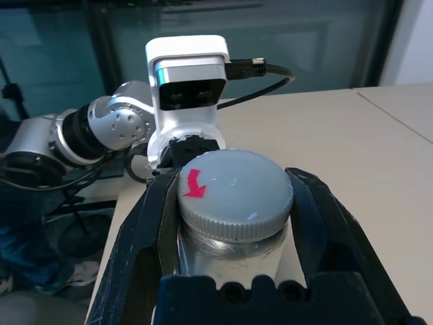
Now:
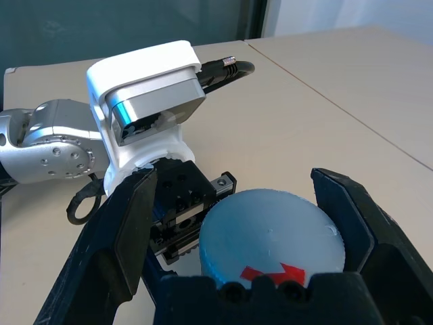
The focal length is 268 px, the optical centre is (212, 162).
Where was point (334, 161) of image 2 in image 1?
[410, 187]
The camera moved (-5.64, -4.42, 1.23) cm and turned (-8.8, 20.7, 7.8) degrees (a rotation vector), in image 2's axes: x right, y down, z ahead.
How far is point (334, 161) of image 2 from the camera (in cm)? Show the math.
Match in image 1: (410, 187)
Lens distortion: small
Without the rotation = (410, 187) rotated by (8.8, -20.7, -7.8) degrees = (287, 128)
Parallax in x = 287 - 334 = -47 px
Pixels from centre = 287 - 212 = 75 px
Depth = (focal length × move right - pixels from centre × move ahead) / parallax = (268 × (-5.64) - 75 × 1.23) / (-47) = (-1511.52 - 92.25) / (-47) = -1603.77 / (-47) = 34.1 cm
